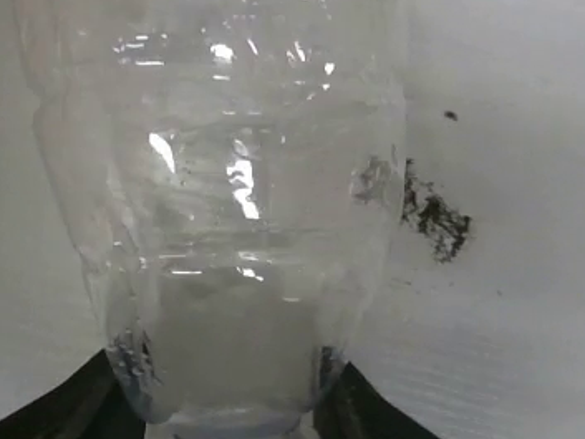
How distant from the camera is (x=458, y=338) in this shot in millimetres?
156

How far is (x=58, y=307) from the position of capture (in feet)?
0.500

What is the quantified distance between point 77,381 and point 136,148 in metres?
0.057

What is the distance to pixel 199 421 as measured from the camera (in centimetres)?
11.5

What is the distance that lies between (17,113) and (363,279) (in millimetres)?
89

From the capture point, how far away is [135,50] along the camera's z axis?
0.147m

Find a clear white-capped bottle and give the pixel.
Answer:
(226, 131)

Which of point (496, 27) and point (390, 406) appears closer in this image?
point (390, 406)

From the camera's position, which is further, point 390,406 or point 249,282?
point 249,282

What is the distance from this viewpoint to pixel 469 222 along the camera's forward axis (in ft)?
0.507

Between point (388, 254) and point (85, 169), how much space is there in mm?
73

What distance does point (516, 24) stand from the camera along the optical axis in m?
0.153

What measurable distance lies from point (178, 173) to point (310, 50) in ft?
0.132

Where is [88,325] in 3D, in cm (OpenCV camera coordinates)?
(-4.9, 2.5, 15.3)

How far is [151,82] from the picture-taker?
0.147 metres

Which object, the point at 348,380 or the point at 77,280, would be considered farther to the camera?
the point at 77,280

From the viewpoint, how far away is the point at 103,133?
0.148 m

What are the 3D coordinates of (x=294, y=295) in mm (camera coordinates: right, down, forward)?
(0, 16, 139)
